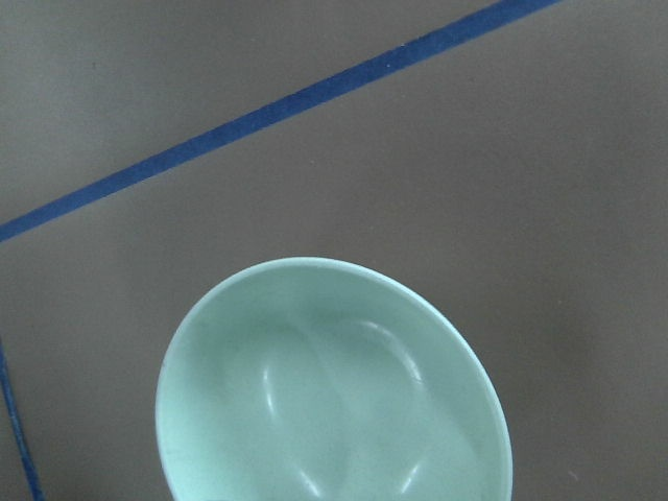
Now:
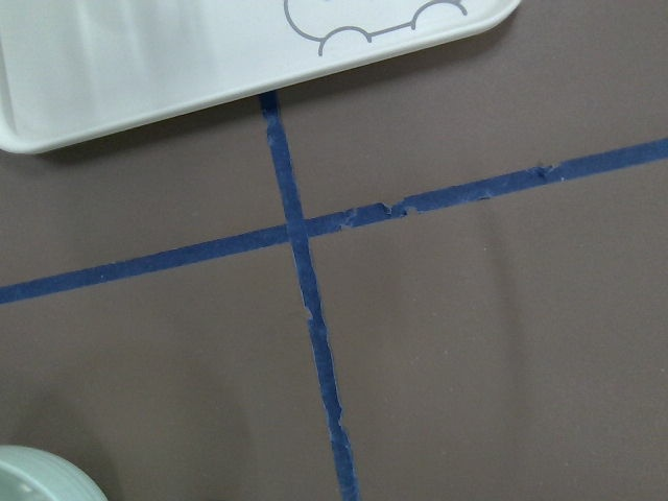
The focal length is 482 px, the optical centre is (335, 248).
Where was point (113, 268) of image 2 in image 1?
[403, 51]
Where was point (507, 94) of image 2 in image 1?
out of view
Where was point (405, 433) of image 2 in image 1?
out of view
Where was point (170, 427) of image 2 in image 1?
[505, 243]
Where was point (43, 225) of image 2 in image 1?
[305, 18]
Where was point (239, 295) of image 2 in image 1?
[595, 48]
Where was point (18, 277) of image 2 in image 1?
[282, 88]
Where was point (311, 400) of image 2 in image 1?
out of view
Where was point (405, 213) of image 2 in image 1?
out of view
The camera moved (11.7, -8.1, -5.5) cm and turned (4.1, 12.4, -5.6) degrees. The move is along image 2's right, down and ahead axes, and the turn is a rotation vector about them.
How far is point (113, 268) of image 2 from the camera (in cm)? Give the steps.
Same point in image 1: (403, 51)
Lens distortion: small
Corrected for the turn = (403, 51) rotated by (-4.1, -12.4, 5.6) degrees = (314, 94)
Parallax in x = 314 − 113 = 201 px
Pixels from centre = 314 − 335 = -21 px
Depth = (focal length × move right − pixels from centre × move ahead) / parallax = (482 × 11.7 − (-21) × (-5.5)) / 201 = (5639.4 − 115.5) / 201 = 5523.9 / 201 = 27.5 cm
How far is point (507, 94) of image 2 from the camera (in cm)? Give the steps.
Same point in image 1: out of view, so can't triangulate
Estimated depth ≈ 24.9 cm
